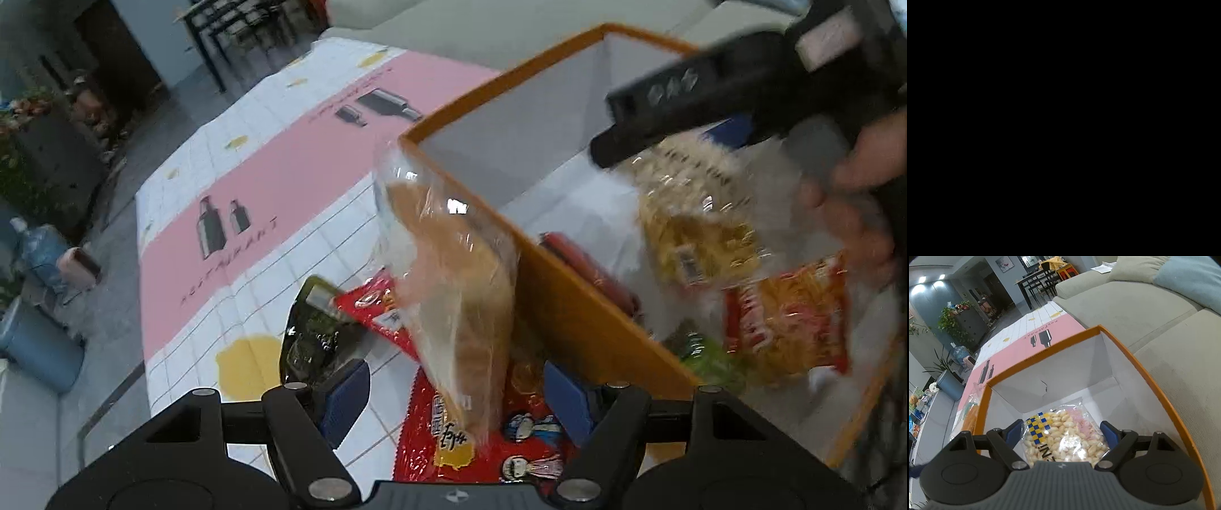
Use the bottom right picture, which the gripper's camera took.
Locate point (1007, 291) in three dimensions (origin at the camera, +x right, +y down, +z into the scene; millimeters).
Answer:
(-1860, -3179, 3801)

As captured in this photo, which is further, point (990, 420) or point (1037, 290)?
point (1037, 290)

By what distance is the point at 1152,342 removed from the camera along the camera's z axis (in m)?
0.27

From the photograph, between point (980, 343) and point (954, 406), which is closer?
point (954, 406)

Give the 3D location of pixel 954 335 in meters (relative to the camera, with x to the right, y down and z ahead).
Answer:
(-2.221, -1.071, 2.218)

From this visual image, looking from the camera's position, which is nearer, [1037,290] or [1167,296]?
[1167,296]

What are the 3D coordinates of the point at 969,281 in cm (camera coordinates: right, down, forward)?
(-319.1, -362.2, 316.4)

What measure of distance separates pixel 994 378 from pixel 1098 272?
42.27 inches

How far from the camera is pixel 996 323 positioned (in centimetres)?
374.0

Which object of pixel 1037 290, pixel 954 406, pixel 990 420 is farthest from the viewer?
pixel 1037 290

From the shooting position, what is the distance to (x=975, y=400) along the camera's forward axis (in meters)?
0.44

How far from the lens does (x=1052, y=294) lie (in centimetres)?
309.4

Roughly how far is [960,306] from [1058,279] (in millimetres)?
2468

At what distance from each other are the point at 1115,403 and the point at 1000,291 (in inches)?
223.40

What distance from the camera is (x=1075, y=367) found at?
22.4 centimetres

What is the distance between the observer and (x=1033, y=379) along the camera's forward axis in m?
0.22

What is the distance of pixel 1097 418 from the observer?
8.80 inches

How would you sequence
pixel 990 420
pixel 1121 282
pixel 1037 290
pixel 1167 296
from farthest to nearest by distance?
pixel 1037 290 → pixel 1121 282 → pixel 1167 296 → pixel 990 420

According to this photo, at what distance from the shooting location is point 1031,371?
213 millimetres

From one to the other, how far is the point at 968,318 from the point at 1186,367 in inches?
146.57

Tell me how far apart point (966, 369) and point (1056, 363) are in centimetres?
260.9

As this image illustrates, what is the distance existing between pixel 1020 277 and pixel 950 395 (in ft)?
13.60

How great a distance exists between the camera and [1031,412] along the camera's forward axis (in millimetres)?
257
